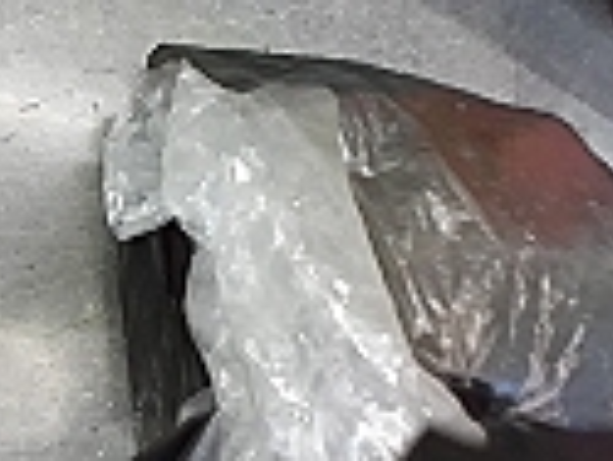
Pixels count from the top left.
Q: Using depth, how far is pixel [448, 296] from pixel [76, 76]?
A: approx 28.4 cm
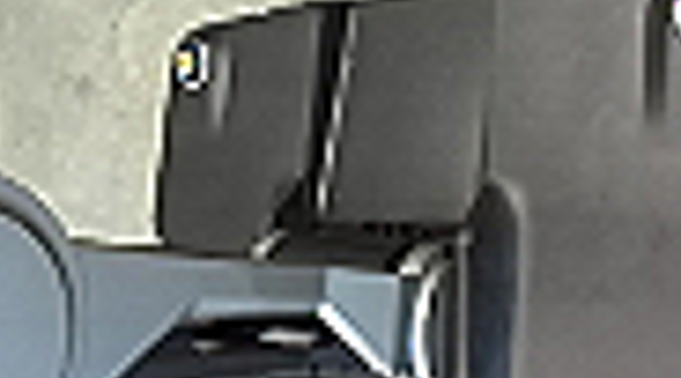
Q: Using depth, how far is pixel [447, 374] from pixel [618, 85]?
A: approx 25.8 cm
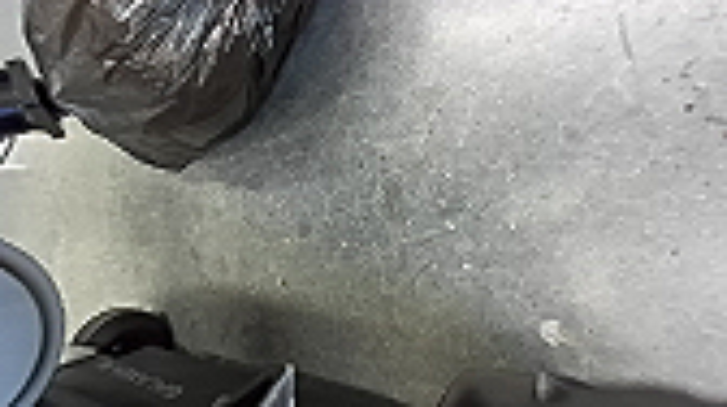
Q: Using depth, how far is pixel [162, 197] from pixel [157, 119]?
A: approx 30.1 cm
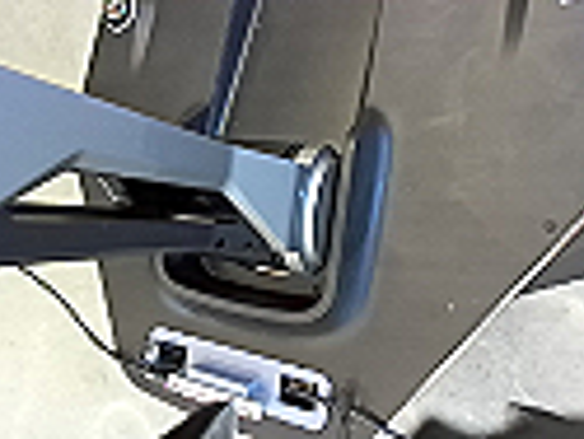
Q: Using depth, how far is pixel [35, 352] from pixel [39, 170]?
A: approx 104.4 cm
